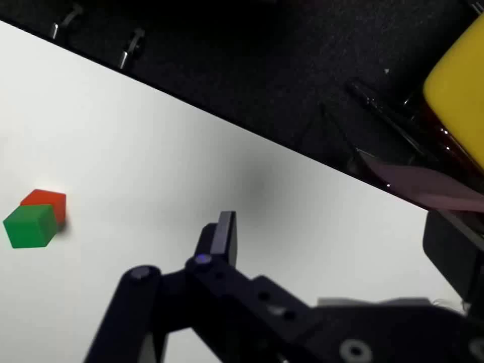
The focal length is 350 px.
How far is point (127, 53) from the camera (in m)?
1.187
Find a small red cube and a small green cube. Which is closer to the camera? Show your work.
Small red cube: pixel (41, 197), depth ≈ 57.1 cm
Small green cube: pixel (29, 223), depth ≈ 50.7 cm
Depths: 50.7 < 57.1
Closer: small green cube
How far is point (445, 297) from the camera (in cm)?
79.1
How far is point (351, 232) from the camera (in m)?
0.687
